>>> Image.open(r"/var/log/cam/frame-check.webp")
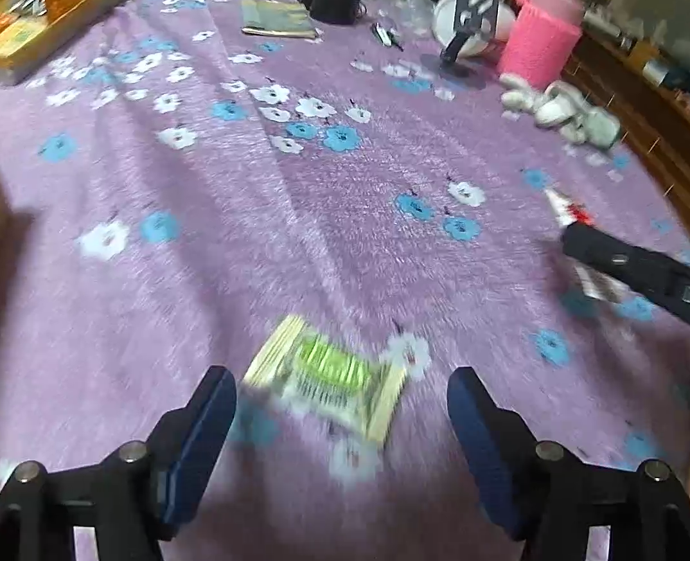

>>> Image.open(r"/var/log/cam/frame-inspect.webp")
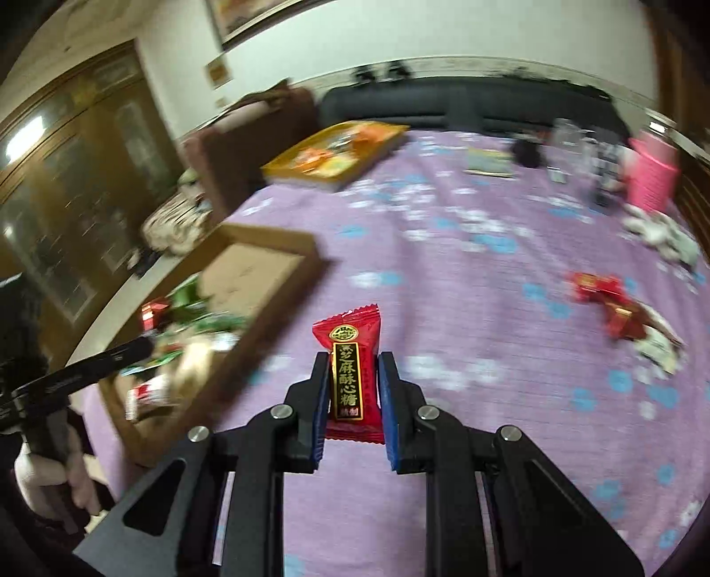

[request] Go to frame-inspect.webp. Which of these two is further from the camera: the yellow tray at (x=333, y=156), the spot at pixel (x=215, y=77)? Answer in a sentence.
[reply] The spot at pixel (x=215, y=77) is further away.
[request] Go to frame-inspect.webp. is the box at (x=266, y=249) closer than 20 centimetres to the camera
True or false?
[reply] false
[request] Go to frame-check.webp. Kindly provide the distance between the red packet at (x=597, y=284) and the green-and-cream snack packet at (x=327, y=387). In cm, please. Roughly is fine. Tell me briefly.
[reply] About 20 centimetres, straight-line.
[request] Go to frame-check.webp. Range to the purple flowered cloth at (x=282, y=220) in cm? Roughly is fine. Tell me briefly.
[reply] Around 19 centimetres.
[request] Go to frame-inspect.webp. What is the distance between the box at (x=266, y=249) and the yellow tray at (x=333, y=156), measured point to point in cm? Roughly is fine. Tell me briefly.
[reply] About 26 centimetres, straight-line.
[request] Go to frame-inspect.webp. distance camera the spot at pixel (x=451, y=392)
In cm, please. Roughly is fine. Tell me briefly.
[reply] Around 18 centimetres.
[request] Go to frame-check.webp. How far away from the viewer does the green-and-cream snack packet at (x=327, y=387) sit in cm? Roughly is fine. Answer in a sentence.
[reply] The camera is 15 centimetres from the green-and-cream snack packet at (x=327, y=387).
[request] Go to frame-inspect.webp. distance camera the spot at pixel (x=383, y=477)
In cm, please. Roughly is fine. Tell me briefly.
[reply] Close to 15 centimetres.
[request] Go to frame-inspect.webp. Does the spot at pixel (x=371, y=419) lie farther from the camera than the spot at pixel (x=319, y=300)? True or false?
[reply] false
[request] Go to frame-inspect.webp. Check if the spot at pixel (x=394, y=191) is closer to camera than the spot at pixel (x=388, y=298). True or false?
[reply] false
